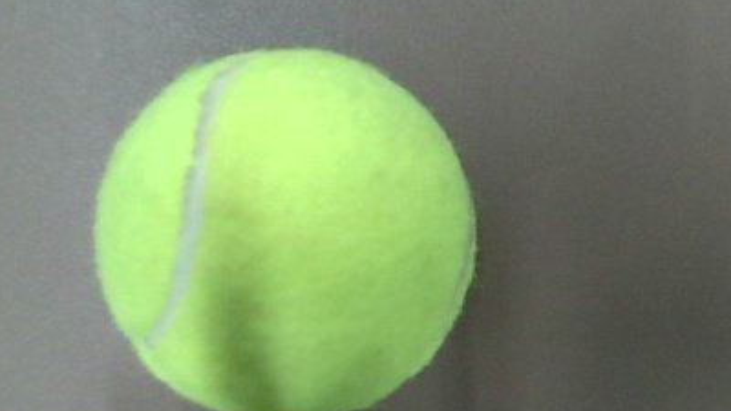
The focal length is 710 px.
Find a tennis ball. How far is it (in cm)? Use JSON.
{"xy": [286, 227], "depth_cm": 10.1}
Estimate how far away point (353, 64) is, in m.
0.117
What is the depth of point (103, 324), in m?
0.161
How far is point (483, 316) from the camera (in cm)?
16.1
